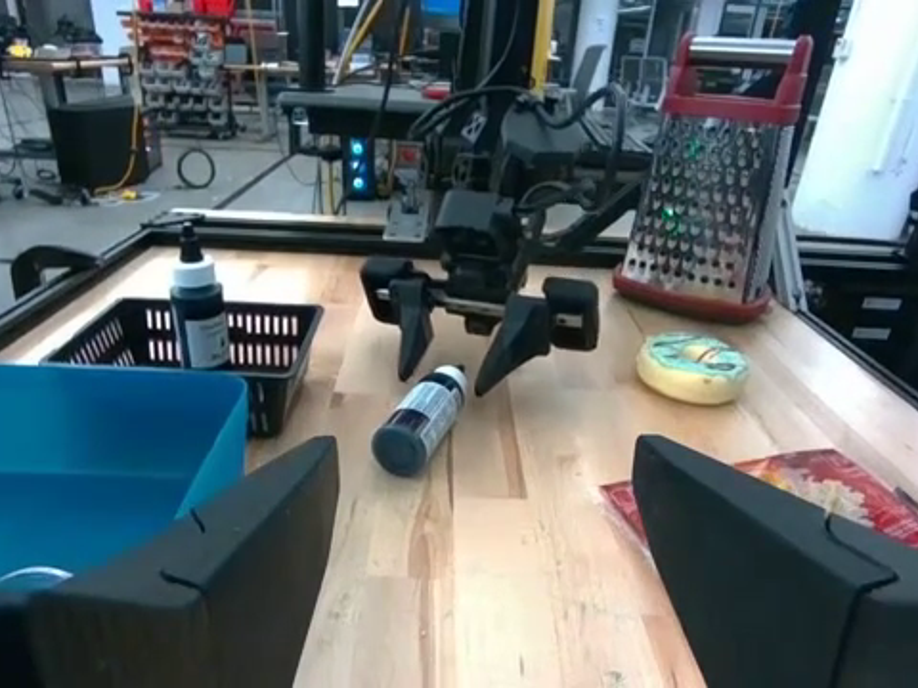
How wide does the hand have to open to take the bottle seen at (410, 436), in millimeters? ~34 millimeters
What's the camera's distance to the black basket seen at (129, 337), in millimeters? ~458 millimeters
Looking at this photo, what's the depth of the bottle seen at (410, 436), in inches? ~14 inches
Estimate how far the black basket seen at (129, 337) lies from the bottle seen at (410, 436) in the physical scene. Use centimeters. ~24 centimeters
